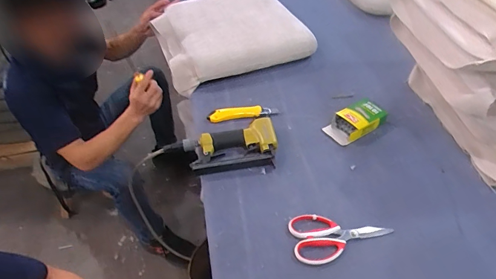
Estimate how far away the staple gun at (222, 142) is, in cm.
79.1
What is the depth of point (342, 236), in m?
0.66
